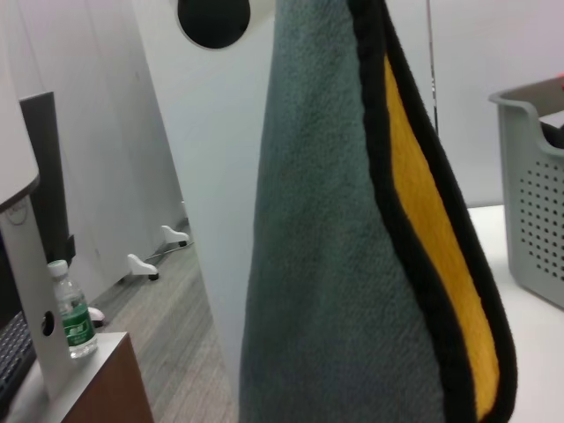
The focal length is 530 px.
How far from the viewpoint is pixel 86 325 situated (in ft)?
2.968

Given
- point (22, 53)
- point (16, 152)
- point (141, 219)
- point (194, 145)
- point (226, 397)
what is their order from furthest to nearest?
point (141, 219)
point (22, 53)
point (226, 397)
point (194, 145)
point (16, 152)

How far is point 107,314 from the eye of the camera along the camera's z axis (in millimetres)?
2111

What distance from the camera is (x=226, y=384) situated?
1559 millimetres

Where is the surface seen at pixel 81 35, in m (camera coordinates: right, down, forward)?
(-0.819, -0.704, 2.139)

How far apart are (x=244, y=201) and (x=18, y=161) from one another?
508mm

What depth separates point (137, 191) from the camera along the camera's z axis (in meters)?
2.438

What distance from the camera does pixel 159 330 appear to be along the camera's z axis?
76.36 inches

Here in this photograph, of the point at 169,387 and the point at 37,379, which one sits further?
the point at 169,387

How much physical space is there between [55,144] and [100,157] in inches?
53.10

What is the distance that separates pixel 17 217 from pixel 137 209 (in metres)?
1.729

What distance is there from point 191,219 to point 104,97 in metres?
1.618

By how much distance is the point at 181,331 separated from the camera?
1.898m

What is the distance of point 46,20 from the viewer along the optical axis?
1.965 meters

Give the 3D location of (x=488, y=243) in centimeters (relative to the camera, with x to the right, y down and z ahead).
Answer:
(24.1, 3.7, 64.4)

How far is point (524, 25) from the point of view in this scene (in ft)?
2.229

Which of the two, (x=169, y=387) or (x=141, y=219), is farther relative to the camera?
(x=141, y=219)

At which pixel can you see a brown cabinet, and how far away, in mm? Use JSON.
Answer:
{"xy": [98, 388], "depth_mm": 861}

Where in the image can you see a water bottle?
[75,318]
